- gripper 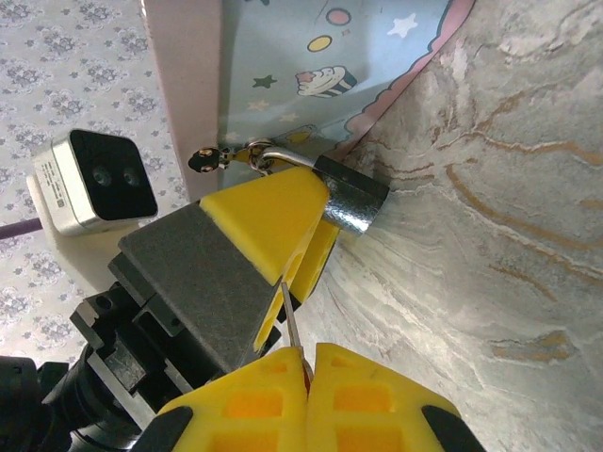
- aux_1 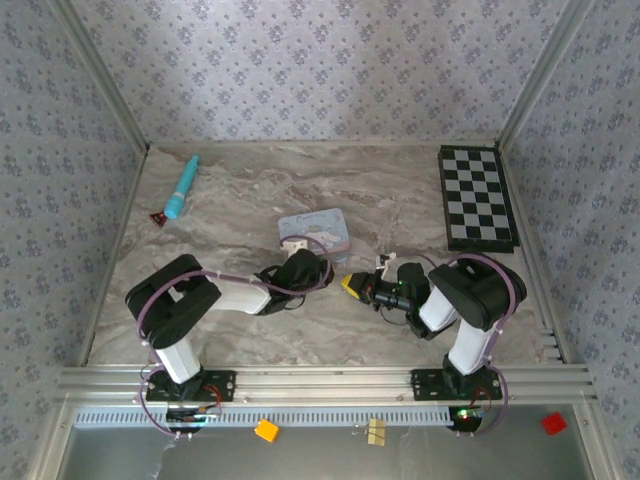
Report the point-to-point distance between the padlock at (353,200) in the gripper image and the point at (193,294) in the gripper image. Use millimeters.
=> 65 mm
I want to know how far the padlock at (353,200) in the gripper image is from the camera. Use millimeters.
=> 135 mm
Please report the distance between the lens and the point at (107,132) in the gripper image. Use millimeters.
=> 688 mm
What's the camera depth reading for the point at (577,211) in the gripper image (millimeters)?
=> 68 mm
